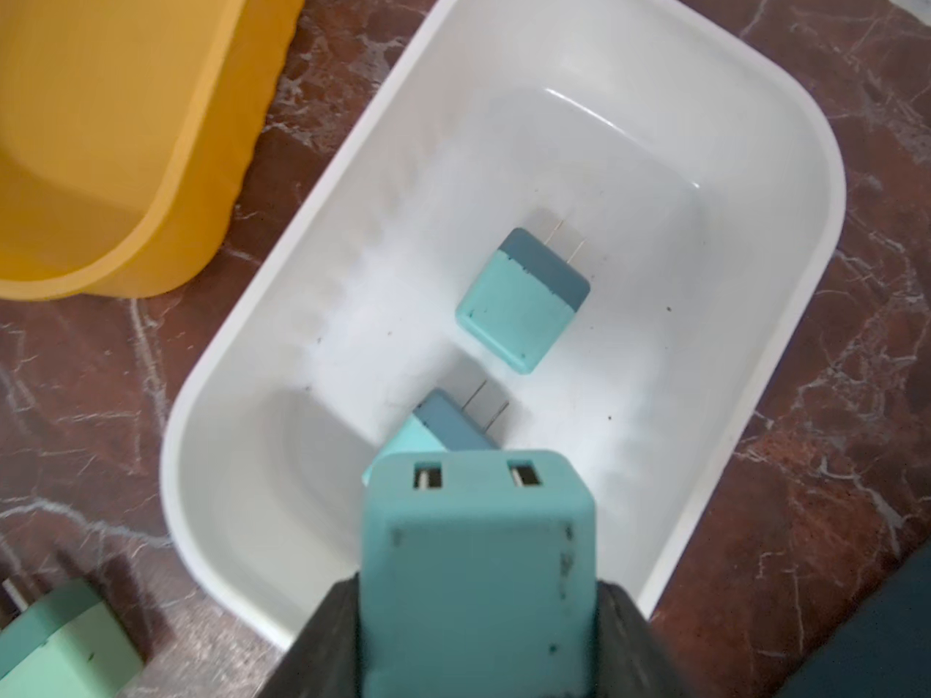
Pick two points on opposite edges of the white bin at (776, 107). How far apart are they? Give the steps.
True span ≈ 16.3 cm
Opposite edges: (300, 208), (719, 480)
Apparent span = √((719 − 300)² + (480 − 208)²) = 500 px
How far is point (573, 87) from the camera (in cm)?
23.2
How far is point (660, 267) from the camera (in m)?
0.235
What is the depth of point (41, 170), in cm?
23.0
